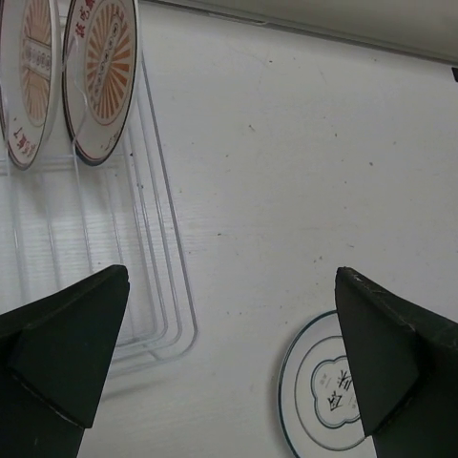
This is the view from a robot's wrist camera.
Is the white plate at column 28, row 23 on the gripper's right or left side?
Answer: Looks like left.
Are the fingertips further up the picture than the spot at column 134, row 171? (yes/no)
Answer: No.
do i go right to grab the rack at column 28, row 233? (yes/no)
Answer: no
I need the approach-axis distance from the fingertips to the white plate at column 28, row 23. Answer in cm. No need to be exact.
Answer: Close to 26 cm.
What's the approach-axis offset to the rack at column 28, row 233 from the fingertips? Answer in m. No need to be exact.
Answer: 0.15 m in the pointing direction.
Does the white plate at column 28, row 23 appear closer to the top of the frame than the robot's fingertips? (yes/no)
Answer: Yes.
